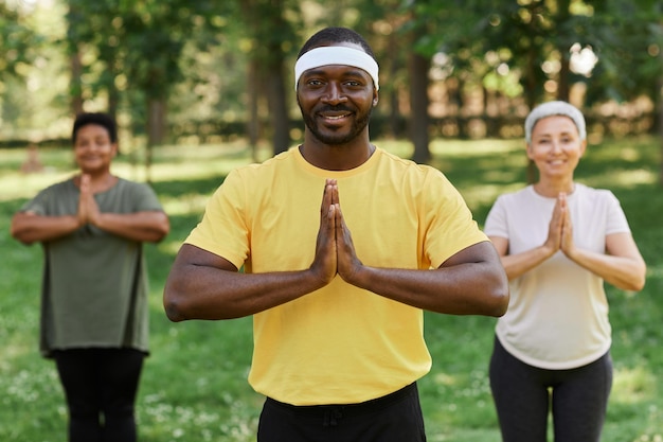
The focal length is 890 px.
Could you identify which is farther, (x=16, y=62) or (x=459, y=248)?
(x=16, y=62)

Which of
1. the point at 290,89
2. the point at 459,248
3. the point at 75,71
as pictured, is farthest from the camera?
the point at 290,89

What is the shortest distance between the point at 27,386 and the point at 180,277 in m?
5.73

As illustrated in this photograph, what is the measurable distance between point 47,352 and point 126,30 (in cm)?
887

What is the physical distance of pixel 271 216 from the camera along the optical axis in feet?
8.24

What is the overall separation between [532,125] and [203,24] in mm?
11052

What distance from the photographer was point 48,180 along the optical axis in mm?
24344

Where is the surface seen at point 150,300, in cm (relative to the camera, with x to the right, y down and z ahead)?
(-215, 95, 1062)

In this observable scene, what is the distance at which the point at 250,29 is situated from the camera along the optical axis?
19.2m

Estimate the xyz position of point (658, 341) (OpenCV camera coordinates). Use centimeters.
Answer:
(300, 111, 819)

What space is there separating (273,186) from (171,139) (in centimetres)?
4195

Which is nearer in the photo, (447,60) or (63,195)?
(63,195)

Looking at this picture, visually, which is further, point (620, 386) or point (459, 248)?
point (620, 386)

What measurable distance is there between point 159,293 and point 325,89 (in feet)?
29.0

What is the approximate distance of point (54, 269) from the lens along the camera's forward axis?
468cm

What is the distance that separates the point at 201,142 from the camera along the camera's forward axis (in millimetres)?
43781

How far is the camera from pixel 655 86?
95.3ft

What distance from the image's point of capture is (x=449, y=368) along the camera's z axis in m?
7.80

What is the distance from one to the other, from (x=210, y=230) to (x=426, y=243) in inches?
24.0

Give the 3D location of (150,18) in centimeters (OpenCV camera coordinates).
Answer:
(-252, -282, 1245)

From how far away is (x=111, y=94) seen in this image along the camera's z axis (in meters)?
14.6

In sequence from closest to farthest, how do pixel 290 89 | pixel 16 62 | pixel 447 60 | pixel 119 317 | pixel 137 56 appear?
1. pixel 119 317
2. pixel 447 60
3. pixel 16 62
4. pixel 137 56
5. pixel 290 89

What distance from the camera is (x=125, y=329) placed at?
468 centimetres
